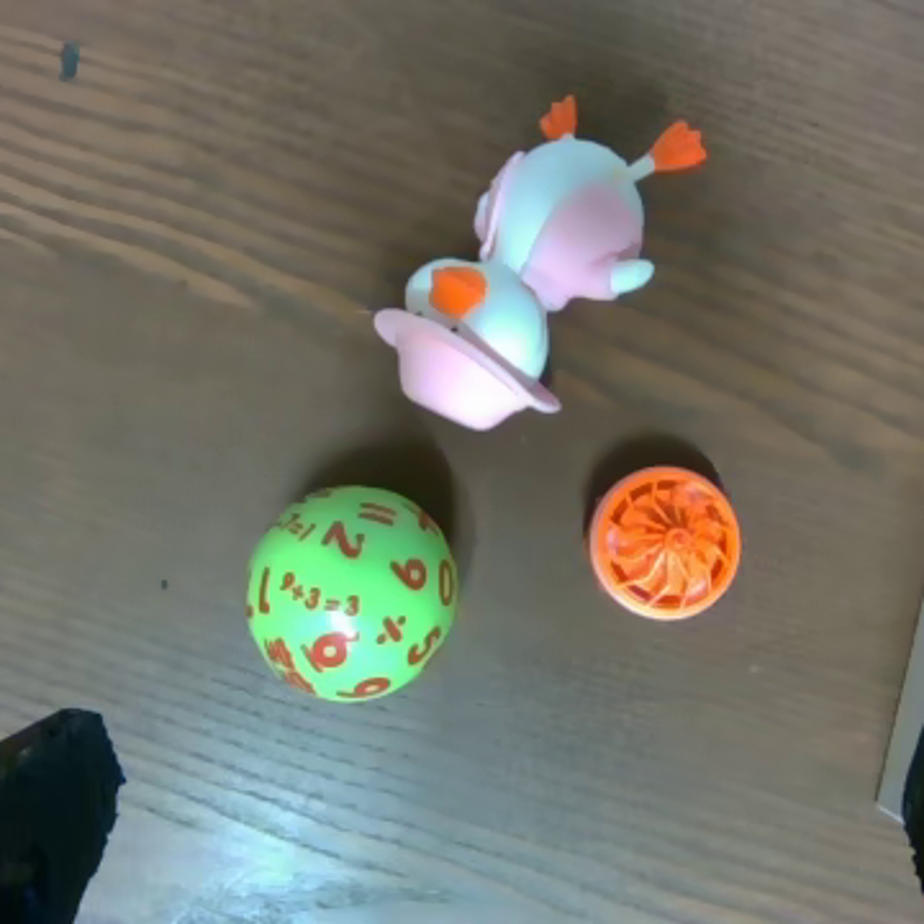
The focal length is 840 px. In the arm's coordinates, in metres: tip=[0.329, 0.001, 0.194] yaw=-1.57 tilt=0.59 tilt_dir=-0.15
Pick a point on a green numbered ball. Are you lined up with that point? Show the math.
Green numbered ball: pixel (352, 596)
Going straight down, the gripper lands at: (437, 643)
Error right in the image ≈ -0.025 m
Error up in the image ≈ 0.014 m
Image right, in the arm's axes = (cos(yaw), sin(yaw)) = (cos(-1.57), sin(-1.57)) = (0.001, -1.000)
Image up, in the arm's axes = (-sin(yaw), cos(yaw)) = (1.000, 0.001)
Move = error right × image right + error up × image up = -0.025 × (0.001, -1.000) + 0.014 × (1.000, 0.001) = (0.014, 0.025) m
Goal = tip + move = (0.329, 0.001) + (0.014, 0.025) = (0.343, 0.026) m
Length of the move = √(0.014² + 0.025²) = 0.029 m
Lined up (within 0.02 m)? 0.029 ≥ 0.02, so no
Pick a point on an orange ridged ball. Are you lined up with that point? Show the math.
Orange ridged ball: pixel (666, 537)
Going straight down, the gripper lands at: (437, 643)
Error right in the image ≈ 0.076 m
Error up in the image ≈ 0.033 m
Image right, in the arm's axes = (cos(yaw), sin(yaw)) = (cos(-1.57), sin(-1.57)) = (0.001, -1.000)
Image up, in the arm's axes = (-sin(yaw), cos(yaw)) = (1.000, 0.001)
Move = error right × image right + error up × image up = 0.076 × (0.001, -1.000) + 0.033 × (1.000, 0.001) = (0.033, -0.076) m
Goal = tip + move = (0.329, 0.001) + (0.033, -0.076) = (0.362, -0.075) m
Length of the move = √(0.033² + (-0.076)²) = 0.083 m
Lined up (within 0.02 m)? 0.083 ≥ 0.02, so no
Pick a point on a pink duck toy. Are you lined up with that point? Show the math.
Pink duck toy: pixel (517, 283)
Going straight down, the gripper lands at: (437, 643)
Error right in the image ≈ 0.022 m
Error up in the image ≈ 0.112 m
Image right, in the arm's axes = (cos(yaw), sin(yaw)) = (cos(-1.57), sin(-1.57)) = (0.001, -1.000)
Image up, in the arm's axes = (-sin(yaw), cos(yaw)) = (1.000, 0.001)
Move = error right × image right + error up × image up = 0.022 × (0.001, -1.000) + 0.112 × (1.000, 0.001) = (0.112, -0.022) m
Goal = tip + move = (0.329, 0.001) + (0.112, -0.022) = (0.441, -0.021) m
Length of the move = √(0.112² + (-0.022)²) = 0.114 m
Lined up (within 0.02 m)? 0.114 ≥ 0.02, so no
